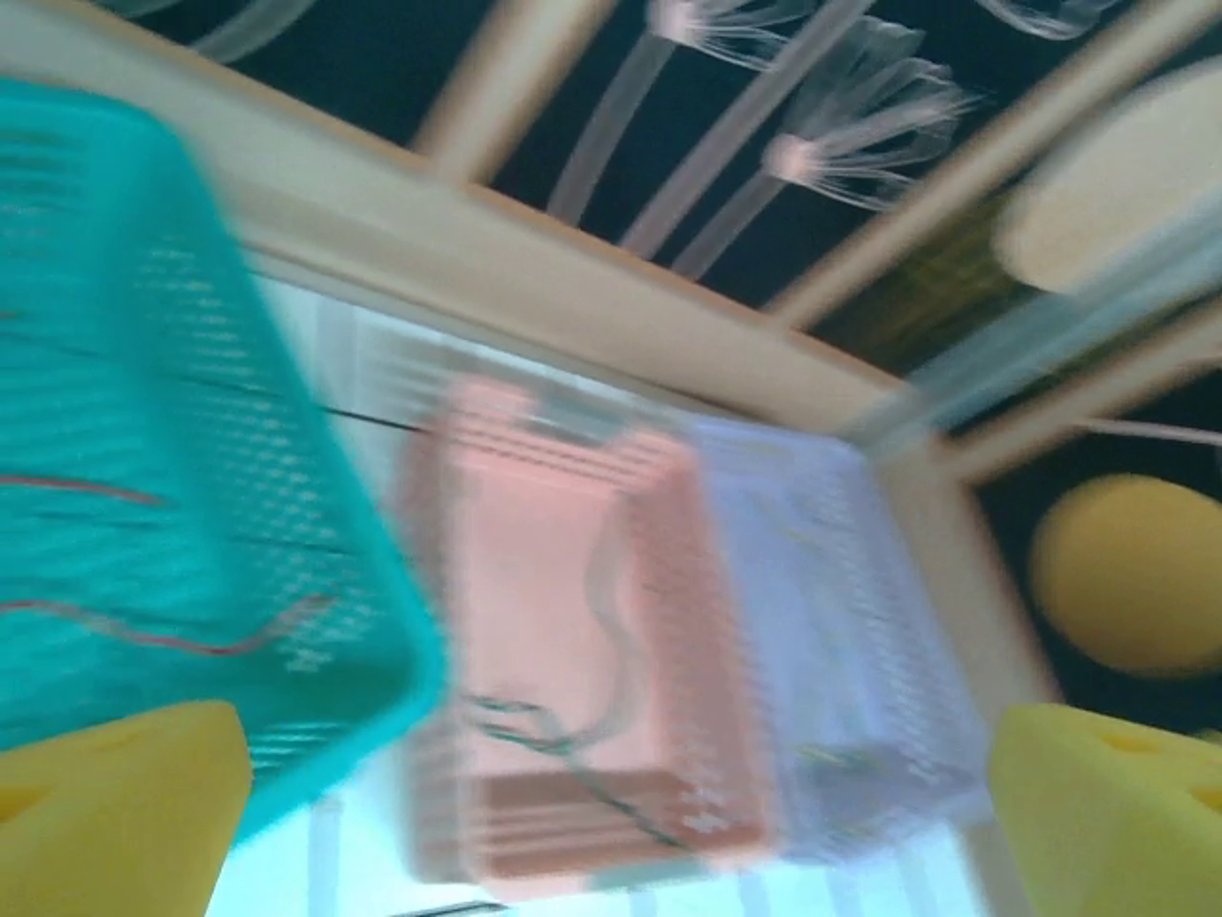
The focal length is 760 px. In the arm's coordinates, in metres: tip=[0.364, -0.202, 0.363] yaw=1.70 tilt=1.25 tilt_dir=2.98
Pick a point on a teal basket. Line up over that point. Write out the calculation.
Teal basket: at (170, 384)
Going straight down, the gripper lands: below the image
Gap right in the image ≈ -0.056 m
Gap up in the image ≈ 0.264 m
Image right, in the arm's axes = (cos(yaw), sin(yaw)) = (cos(1.70), sin(1.70)) = (-0.129, 0.992)
Image up, in the arm's axes = (-sin(yaw), cos(yaw)) = (-0.992, -0.129)
Move = gap right × image right + gap up × image up = -0.056 × (-0.129, 0.992) + 0.264 × (-0.992, -0.129) = (-0.255, -0.090) m
Goal = tip + move = (0.364, -0.202) + (-0.255, -0.090) = (0.109, -0.292) m
Distance to move = √((-0.255)² + (-0.090)²) = 0.270 m
Lined up before moving (within 0.02 m)? 0.270 ≥ 0.02, so no
